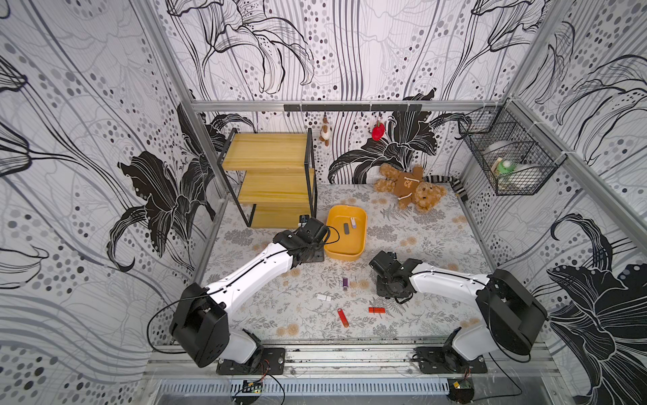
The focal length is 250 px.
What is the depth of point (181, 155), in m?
0.91
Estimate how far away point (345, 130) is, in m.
1.05
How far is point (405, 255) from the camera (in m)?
0.99
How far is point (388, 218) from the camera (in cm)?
110.3
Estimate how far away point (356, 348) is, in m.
0.78
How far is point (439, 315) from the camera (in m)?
0.84
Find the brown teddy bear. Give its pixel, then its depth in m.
(409, 187), 1.117 m
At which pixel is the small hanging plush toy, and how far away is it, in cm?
(325, 131), 94.7 cm
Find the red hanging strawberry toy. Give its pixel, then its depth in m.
(377, 131), 0.961 m
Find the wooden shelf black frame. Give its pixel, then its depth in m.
(280, 172), 1.061 m
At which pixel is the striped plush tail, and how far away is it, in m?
(457, 186), 1.235 m
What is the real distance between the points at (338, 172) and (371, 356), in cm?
78.9
